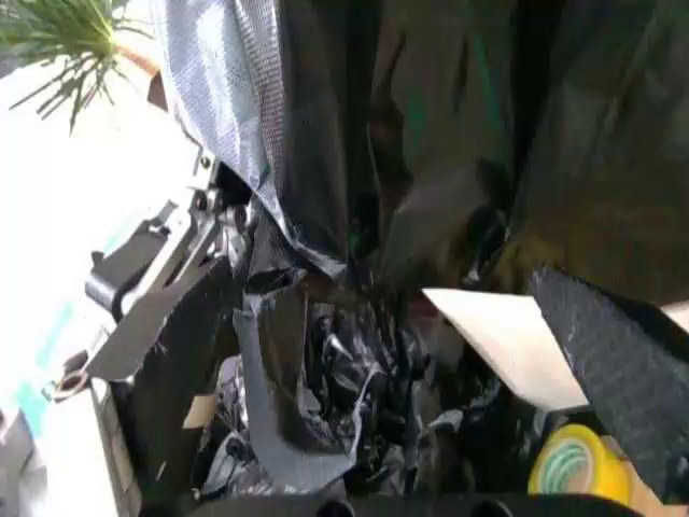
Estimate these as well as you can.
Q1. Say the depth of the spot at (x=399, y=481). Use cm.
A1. 61.7

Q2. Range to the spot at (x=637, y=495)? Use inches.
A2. 17.3

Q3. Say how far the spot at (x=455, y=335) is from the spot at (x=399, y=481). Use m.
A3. 0.227

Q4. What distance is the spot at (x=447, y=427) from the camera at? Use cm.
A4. 60.4

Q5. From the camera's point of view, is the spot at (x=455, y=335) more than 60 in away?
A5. no

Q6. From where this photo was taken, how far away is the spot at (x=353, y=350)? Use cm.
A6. 71.9

